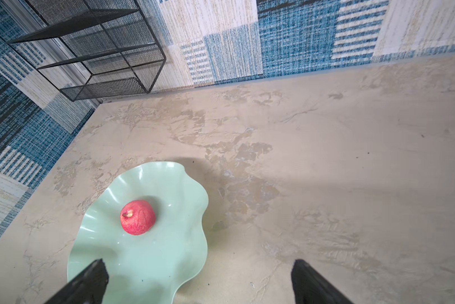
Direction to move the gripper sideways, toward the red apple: left.
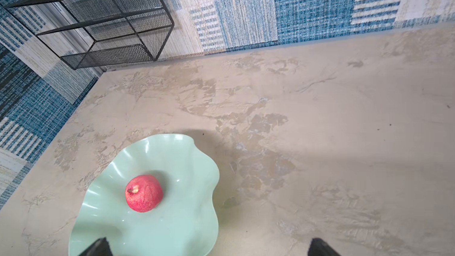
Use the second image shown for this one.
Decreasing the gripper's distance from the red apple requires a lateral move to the left.
